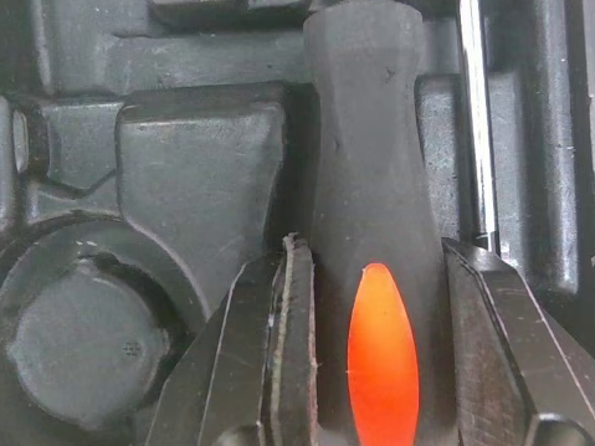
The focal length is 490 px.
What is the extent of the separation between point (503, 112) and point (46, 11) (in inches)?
4.13

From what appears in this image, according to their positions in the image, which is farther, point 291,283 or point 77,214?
point 77,214

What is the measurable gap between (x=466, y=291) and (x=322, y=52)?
0.153 feet

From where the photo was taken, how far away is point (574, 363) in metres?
0.061

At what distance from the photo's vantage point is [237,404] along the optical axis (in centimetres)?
5.9

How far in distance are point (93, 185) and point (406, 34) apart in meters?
0.070

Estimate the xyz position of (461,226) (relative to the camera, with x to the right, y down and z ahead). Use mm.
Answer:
(35, 1, 102)

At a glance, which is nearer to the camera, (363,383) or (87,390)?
(363,383)

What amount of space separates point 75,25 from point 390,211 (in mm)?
85

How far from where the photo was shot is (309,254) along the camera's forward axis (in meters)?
0.085

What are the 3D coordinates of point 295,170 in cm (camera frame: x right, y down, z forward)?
(0.0, -1.1, 9.8)

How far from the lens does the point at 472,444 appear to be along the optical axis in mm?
74

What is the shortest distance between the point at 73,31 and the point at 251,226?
63 mm

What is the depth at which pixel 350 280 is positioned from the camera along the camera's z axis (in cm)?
7.9

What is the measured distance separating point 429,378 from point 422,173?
3.4cm

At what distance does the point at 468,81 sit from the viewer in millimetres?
98

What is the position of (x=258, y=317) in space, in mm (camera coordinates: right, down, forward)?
(-5, 13, 71)

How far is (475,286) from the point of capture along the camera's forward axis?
75mm

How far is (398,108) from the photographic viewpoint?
8.1cm

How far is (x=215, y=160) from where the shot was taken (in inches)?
3.79
